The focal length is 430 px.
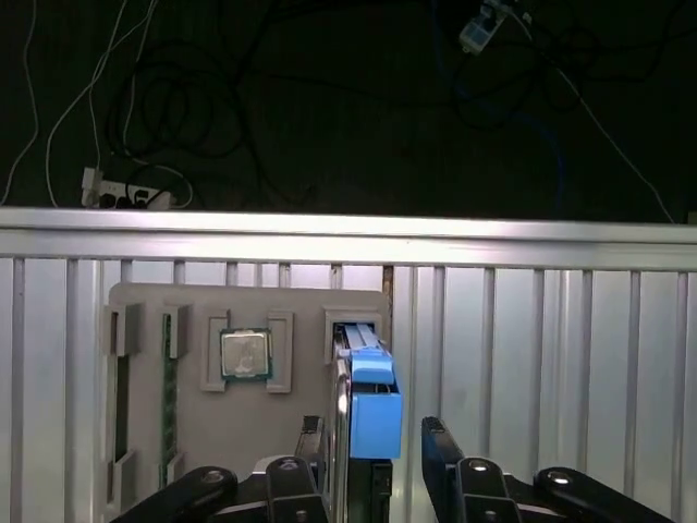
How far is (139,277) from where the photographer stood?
0.325 metres

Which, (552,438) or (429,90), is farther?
(429,90)

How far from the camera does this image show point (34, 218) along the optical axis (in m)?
0.321

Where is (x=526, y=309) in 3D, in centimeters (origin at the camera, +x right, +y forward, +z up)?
(14.1, 33.9, -3.4)

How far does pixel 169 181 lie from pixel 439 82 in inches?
30.71

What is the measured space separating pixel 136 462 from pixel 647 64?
151.8cm

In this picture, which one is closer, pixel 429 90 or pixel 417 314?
pixel 417 314

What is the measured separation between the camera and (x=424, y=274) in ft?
1.098

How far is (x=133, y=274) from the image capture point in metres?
0.324

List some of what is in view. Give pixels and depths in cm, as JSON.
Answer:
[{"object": "grey holder", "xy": [142, 316], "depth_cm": 31.4}, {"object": "disk", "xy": [373, 381], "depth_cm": 17.0}, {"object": "table", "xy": [545, 360], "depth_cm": 34.0}]

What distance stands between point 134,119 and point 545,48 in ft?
3.738

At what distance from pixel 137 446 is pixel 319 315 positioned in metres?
0.166

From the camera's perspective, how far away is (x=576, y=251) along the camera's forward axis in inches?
13.39

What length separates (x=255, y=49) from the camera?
1.148 m

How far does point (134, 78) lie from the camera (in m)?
1.145

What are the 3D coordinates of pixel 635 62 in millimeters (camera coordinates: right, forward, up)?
(809, 1200, 577)

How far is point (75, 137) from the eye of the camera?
114.2 centimetres

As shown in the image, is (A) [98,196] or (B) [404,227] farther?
(A) [98,196]
